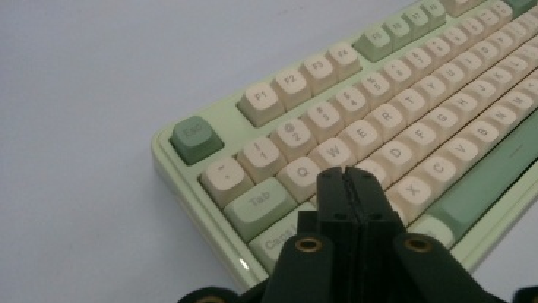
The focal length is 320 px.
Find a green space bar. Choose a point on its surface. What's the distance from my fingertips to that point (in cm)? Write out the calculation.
Where the fingertips would meet: at (337, 197), depth ≈ 11.4 cm
Green space bar: at (465, 201), depth ≈ 14.2 cm
Ahead = object depth − fingertip depth = 14.2 − 11.4 = 2.8 cm
Right of the fingertips ≈ 6.0 cm
Down from the fingertips ≈ 0.4 cm
Total distance = √(ahead² + right² + down²) = √(2.8² + 6.0² + 0.4²) = 6.6 cm
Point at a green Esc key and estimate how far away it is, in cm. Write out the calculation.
Pixel: (195, 139)
Opposite edges: (182, 121), (205, 155)
Size in pixels = √((205 − 182)² + (155 − 121)²) = 41 px
True size ≈ 1.8 cm
Distance from the camera = focal length × true size ÷ size in pixels = 320 × 1.8 ÷ 41 = 14.0 cm
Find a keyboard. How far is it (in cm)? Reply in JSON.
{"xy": [455, 101], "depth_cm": 17.6}
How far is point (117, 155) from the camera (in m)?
0.18
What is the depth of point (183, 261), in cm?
15.0
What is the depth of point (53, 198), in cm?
16.5
